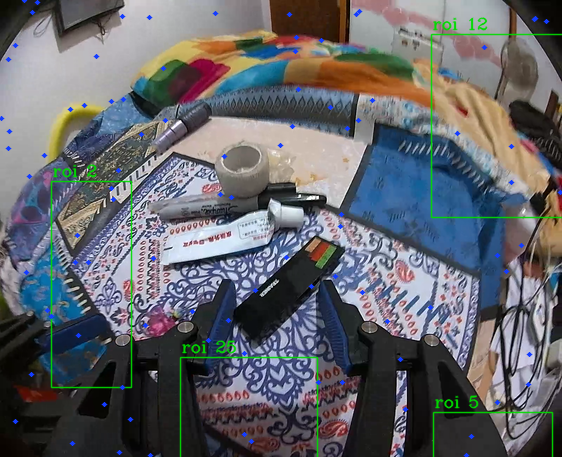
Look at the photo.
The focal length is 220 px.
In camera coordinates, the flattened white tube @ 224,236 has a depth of 144 mm.
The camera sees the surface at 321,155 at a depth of 189 mm.
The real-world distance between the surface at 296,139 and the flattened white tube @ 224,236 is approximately 128 mm.
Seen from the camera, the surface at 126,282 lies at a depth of 133 mm.
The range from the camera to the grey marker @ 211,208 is 153 mm.
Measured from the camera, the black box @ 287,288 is 121 mm away.
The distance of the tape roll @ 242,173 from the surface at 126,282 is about 118 mm.
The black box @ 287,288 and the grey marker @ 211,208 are 79 mm apart.
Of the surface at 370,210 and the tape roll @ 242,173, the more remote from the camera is the surface at 370,210.
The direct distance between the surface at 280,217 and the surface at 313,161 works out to 78 mm.
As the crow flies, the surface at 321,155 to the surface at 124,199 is 202 mm.
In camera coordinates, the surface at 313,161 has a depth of 185 mm.
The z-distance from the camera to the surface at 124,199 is 183 mm.
